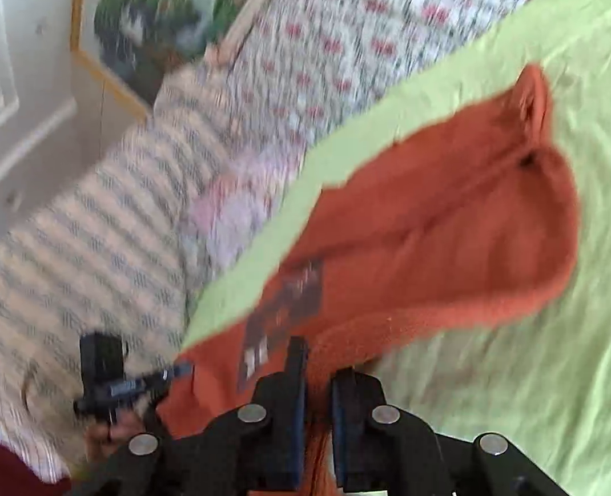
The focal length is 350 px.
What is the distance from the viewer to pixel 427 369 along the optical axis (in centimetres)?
20.4

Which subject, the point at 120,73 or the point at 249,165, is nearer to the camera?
the point at 249,165

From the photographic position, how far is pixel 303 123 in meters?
0.951

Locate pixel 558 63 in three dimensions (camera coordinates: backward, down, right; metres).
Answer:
(-0.319, -0.241, 0.324)

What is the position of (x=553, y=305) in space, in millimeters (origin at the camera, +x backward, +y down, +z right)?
(-152, 30, 132)

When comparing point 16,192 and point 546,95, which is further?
point 16,192

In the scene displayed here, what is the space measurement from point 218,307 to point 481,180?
62.3 centimetres

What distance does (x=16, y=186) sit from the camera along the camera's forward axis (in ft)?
6.512

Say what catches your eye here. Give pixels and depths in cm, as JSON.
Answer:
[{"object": "sweater", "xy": [432, 244], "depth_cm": 32.3}, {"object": "checked blanket", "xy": [89, 250], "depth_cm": 76.8}]

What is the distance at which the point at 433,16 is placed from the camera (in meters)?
0.555

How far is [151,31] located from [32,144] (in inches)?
57.26

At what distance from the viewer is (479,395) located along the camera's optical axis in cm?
15.5

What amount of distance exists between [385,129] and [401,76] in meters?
0.154

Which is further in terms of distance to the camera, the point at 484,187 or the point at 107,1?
the point at 107,1

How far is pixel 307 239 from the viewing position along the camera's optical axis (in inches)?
22.18

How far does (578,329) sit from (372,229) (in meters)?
0.320

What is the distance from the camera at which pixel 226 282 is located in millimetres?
860

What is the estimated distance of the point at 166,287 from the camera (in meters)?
0.849
